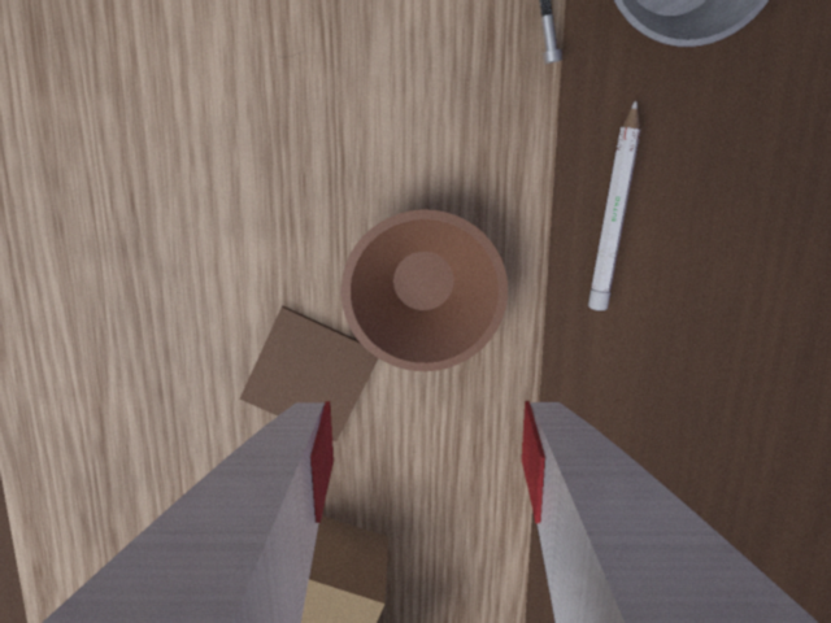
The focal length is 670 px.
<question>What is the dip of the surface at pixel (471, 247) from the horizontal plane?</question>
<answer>51 deg.</answer>
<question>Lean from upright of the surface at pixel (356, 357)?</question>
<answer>90 deg.</answer>
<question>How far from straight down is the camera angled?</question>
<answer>16 deg.</answer>
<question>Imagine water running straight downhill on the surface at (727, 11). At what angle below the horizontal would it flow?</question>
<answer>61 deg.</answer>
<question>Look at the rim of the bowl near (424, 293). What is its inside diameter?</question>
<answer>7 cm.</answer>
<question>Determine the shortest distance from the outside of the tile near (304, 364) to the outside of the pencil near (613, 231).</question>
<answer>11 cm.</answer>
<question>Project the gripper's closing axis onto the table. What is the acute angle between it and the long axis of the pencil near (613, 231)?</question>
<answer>84 deg.</answer>
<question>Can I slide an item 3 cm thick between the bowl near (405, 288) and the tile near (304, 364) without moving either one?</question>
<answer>No.</answer>
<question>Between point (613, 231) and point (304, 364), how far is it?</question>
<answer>18 cm.</answer>
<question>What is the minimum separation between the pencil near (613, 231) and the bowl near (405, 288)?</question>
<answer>5 cm.</answer>
